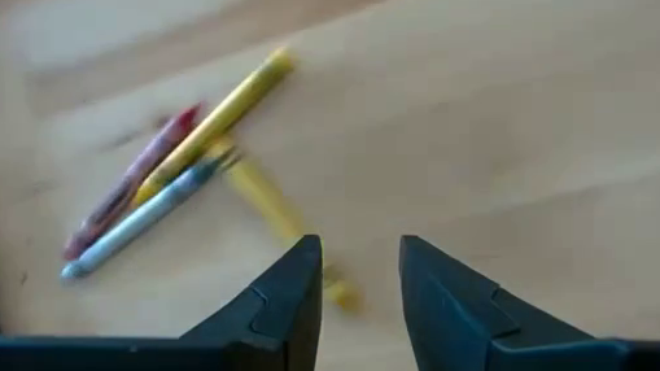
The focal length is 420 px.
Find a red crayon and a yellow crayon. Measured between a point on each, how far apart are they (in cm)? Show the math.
Red crayon: pixel (182, 123), depth: about 17.6 cm
Yellow crayon: pixel (253, 88), depth: about 16.9 cm
Gap across the image: about 3.4 cm
Depth gap = 17.6 - 16.9 = 0.7 cm
Total distance = sqrt(gap across the image^2 + depth gap^2) = sqrt(3.4^2 + 0.7^2) = 3.5 cm
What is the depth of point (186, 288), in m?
0.18
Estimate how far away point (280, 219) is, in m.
0.17
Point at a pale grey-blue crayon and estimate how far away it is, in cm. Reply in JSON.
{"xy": [196, 175], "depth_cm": 17.6}
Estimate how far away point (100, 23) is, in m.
0.18
